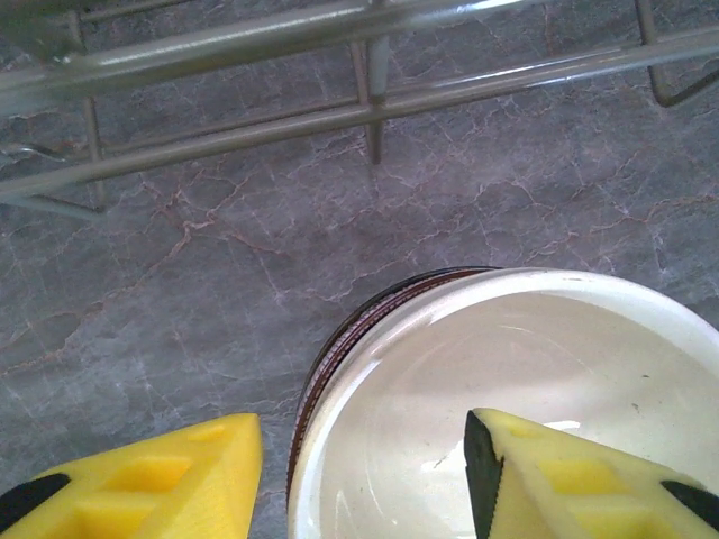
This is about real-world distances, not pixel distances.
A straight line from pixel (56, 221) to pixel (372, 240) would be 15.0 centimetres long.
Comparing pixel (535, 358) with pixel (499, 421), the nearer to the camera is pixel (499, 421).
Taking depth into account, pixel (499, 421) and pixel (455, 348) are 6.6 centimetres apart.
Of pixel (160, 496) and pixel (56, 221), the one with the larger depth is pixel (56, 221).
